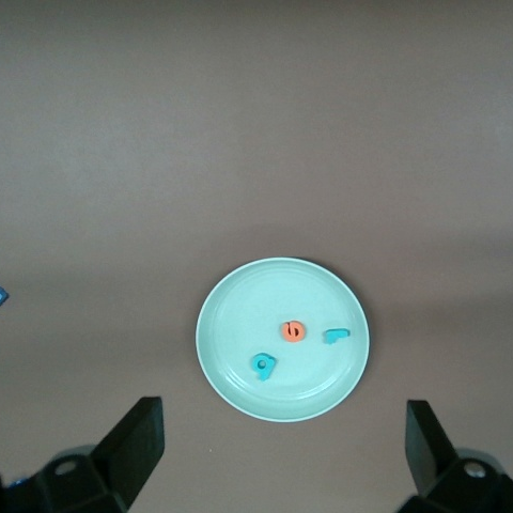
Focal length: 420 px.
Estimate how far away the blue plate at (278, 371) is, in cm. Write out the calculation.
Real span ≈ 19.7 cm
Edges: (222, 279), (342, 399)
Span in the image = √((342 - 222)² + (399 - 279)²) = 170 px
Depth = focal length × real span / span in the image = 420 × 19.7 / 170 = 48.7 cm
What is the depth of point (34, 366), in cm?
51.9
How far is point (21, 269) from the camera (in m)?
0.496
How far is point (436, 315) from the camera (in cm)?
48.5
